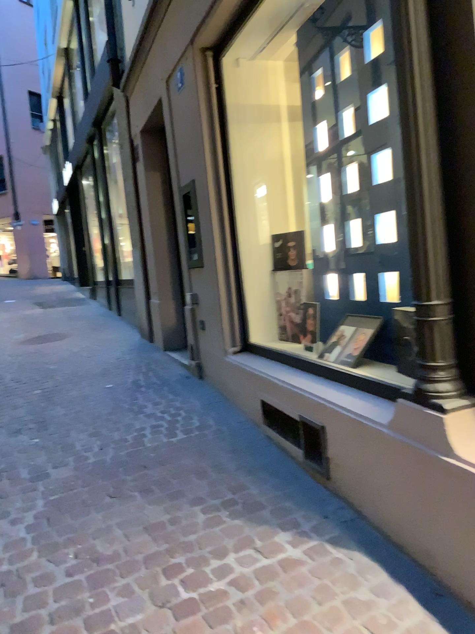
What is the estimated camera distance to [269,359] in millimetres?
3225

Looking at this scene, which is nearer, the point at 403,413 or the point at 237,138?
the point at 403,413

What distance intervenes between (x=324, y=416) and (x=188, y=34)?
9.19 feet

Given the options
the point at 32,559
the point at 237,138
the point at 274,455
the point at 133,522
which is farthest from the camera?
the point at 237,138

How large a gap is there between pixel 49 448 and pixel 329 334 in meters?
1.84

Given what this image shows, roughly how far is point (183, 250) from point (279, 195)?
1.03 metres

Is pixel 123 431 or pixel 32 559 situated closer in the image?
pixel 32 559

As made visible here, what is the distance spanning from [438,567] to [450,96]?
1466mm

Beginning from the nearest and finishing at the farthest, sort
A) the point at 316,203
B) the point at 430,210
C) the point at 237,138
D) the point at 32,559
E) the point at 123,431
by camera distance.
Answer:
the point at 430,210 → the point at 32,559 → the point at 316,203 → the point at 123,431 → the point at 237,138

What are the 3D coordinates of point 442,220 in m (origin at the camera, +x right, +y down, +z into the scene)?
(0.65, -0.28, 1.65)

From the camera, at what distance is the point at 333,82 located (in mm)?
2809

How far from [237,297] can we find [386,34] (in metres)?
1.86

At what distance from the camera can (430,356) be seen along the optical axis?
172 cm

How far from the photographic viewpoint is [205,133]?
3621 millimetres

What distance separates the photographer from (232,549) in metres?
2.01

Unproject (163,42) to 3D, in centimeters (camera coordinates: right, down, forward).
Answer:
(-59, -216, 426)

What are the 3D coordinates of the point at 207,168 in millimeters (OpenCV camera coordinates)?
(-198, -980, 3650)

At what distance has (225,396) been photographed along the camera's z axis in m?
3.77

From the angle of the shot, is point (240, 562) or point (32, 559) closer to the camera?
point (240, 562)

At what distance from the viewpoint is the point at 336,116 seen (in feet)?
9.30

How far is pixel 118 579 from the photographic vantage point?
1900 mm

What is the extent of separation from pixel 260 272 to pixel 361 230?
109 centimetres

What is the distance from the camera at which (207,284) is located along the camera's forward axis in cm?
387
